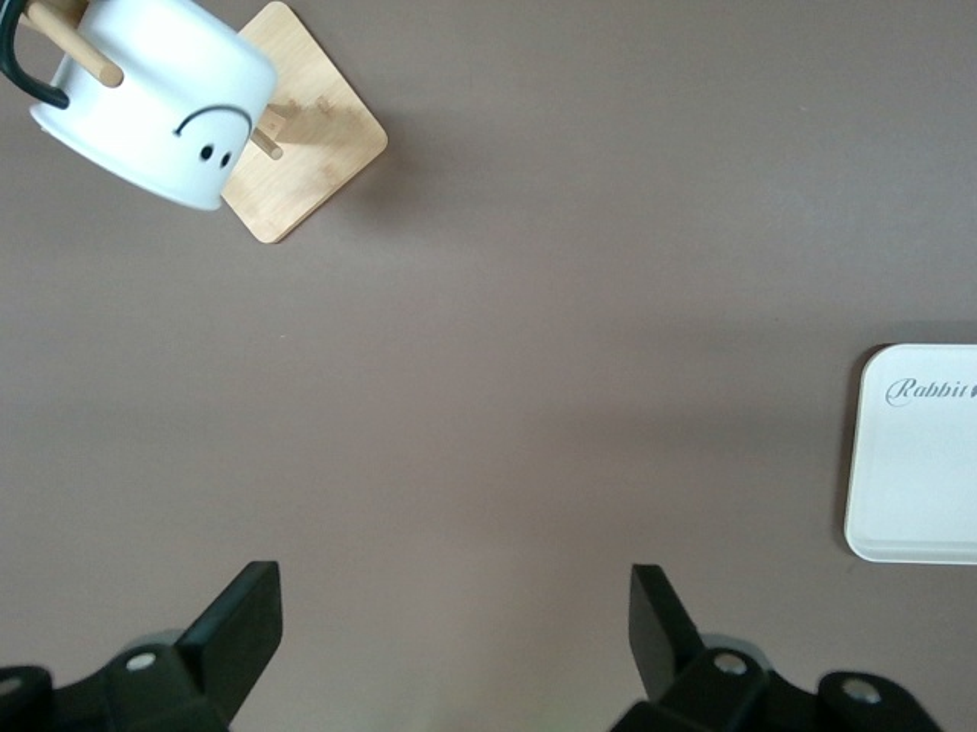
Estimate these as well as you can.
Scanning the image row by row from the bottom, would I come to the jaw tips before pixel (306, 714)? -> no
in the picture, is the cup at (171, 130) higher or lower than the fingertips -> higher
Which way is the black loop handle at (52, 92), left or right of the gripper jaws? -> left
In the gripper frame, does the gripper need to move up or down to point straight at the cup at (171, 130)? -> up
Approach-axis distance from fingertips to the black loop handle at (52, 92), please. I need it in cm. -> 11.5
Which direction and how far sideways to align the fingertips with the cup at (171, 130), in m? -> left by 0.143
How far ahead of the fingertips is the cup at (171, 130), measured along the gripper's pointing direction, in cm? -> 13.0
